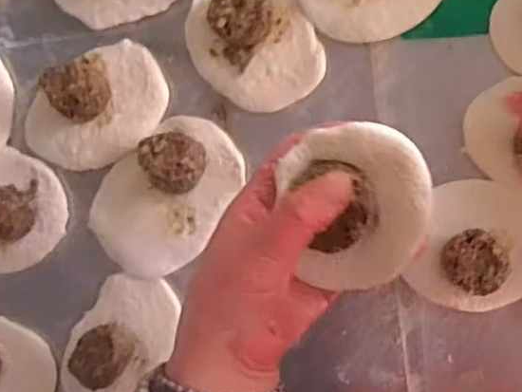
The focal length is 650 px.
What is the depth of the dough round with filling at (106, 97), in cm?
44.2
